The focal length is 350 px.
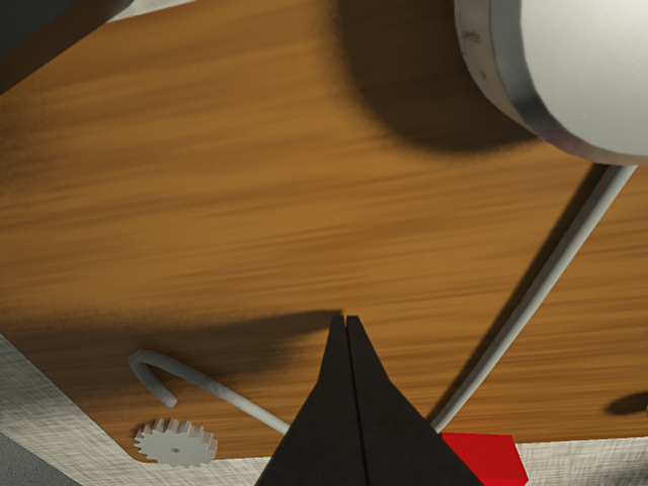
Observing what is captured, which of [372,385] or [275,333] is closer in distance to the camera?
[372,385]

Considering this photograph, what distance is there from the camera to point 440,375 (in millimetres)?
184

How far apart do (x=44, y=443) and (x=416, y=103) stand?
1.062 feet

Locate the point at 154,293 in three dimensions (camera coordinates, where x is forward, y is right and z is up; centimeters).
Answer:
(15.8, -7.7, -2.3)

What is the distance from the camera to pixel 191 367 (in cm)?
18.8

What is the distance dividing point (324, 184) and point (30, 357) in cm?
19.0

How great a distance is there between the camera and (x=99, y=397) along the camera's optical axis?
209mm

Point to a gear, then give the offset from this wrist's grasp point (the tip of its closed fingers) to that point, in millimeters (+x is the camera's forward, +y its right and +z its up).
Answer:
(176, 442), offset (67, -103, -92)

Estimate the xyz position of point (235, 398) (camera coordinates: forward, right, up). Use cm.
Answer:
(19.5, -4.9, -8.7)

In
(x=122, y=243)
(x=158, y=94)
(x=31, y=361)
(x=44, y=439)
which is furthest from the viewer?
(x=44, y=439)

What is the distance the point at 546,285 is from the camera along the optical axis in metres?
0.138

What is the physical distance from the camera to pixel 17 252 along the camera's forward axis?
14.7 centimetres

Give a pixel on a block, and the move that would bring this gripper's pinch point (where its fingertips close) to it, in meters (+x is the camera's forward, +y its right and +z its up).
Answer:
[489,458], offset (0.049, 0.088, -0.091)

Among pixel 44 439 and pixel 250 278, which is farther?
pixel 44 439

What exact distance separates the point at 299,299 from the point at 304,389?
69 mm

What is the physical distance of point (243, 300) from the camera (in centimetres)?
15.8

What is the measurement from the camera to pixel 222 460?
25.1 centimetres

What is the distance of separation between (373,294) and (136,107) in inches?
4.43

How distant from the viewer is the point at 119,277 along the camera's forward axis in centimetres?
15.3
